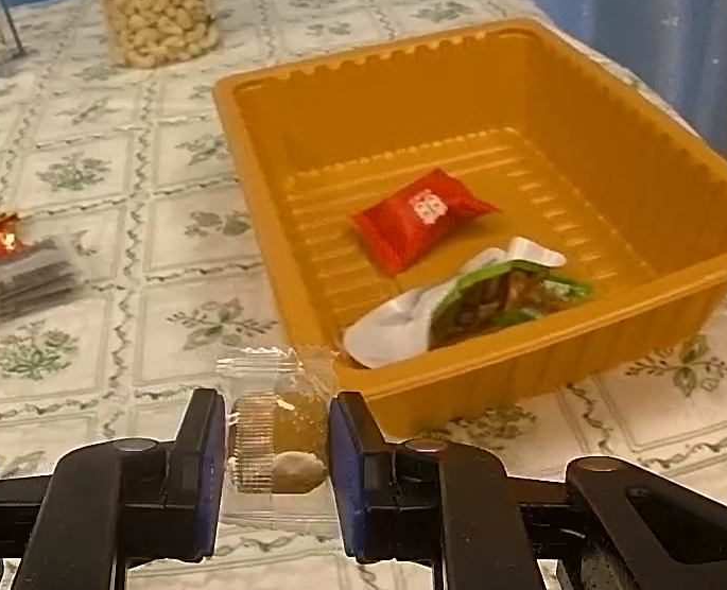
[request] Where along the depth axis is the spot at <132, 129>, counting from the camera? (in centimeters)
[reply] Roughly 54.3cm.
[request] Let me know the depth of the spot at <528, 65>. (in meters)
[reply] Roughly 0.481m.
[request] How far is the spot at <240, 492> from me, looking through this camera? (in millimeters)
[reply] Roughly 126mm.
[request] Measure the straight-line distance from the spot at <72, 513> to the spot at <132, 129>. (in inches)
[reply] Roughly 19.9in.
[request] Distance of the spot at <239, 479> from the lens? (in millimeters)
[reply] Roughly 127mm.
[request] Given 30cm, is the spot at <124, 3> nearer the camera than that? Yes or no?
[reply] No.
